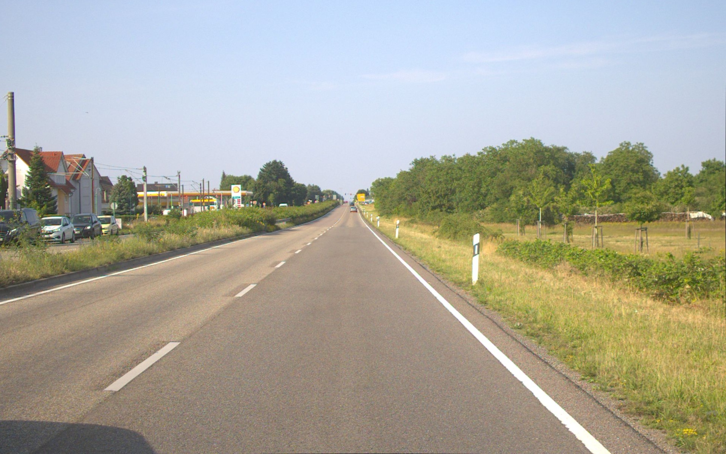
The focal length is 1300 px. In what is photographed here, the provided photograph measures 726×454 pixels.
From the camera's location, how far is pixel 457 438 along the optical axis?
9231 mm

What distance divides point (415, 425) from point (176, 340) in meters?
6.79

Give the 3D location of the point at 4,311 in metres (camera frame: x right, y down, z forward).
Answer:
(-5.50, 1.37, 20.03)

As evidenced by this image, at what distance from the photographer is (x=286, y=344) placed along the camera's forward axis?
1576cm

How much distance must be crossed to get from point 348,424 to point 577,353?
238 inches

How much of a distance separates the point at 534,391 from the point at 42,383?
4.49m

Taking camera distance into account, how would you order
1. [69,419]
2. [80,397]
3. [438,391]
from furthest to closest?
[438,391], [80,397], [69,419]

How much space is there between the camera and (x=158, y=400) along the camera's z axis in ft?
35.7

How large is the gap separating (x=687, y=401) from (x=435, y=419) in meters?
2.25

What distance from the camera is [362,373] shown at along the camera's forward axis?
12865mm

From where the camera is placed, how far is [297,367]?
13303mm

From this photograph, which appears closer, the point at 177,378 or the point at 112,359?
the point at 177,378

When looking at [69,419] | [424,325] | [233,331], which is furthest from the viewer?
[424,325]

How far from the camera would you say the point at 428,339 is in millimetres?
16591

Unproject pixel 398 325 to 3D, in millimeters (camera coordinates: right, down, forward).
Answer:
(545, 1483, 18673)

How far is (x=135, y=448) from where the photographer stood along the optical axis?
8656 mm

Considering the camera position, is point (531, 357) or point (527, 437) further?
point (531, 357)

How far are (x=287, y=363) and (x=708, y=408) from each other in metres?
4.89

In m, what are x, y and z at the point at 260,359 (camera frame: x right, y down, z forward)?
(-1.09, 1.49, 14.20)

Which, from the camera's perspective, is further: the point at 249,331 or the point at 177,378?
the point at 249,331

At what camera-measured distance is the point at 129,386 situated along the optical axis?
1184cm

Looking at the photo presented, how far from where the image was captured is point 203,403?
1076cm

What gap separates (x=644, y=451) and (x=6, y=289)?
1528 cm
